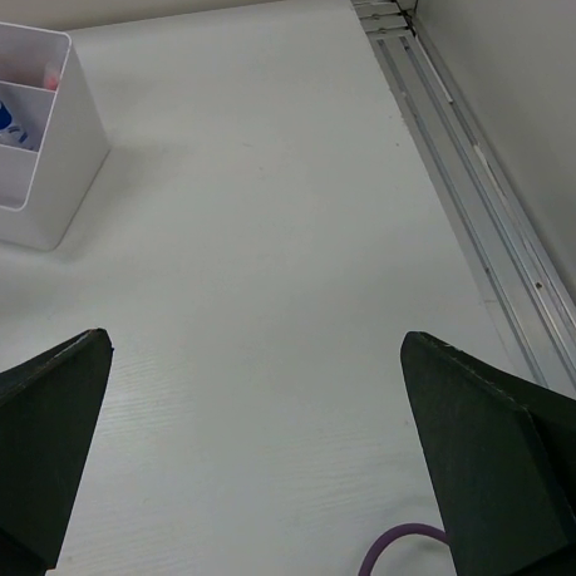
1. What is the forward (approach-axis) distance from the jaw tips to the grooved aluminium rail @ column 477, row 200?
12.3 in in the pointing direction.
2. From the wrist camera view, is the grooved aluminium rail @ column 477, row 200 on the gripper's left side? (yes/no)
no
